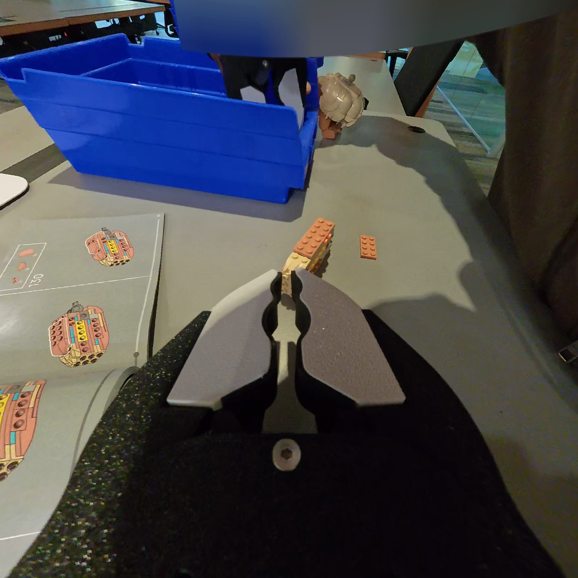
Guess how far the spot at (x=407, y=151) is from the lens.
The estimated depth of the spot at (x=407, y=151) from the camera is 42.1 centimeters.
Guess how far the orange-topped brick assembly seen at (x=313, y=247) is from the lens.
The estimated depth of the orange-topped brick assembly seen at (x=313, y=247) from the camera is 19.1 centimeters.
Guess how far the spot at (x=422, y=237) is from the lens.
The estimated depth of the spot at (x=422, y=237) from the camera is 27.7 centimeters.
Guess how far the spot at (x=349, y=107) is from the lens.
The estimated depth of the spot at (x=349, y=107) from the camera is 38.0 centimeters.
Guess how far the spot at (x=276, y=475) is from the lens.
The estimated depth of the spot at (x=276, y=475) from the camera is 4.7 centimeters.
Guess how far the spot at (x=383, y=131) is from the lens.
The estimated depth of the spot at (x=383, y=131) from the camera is 47.0 centimeters.
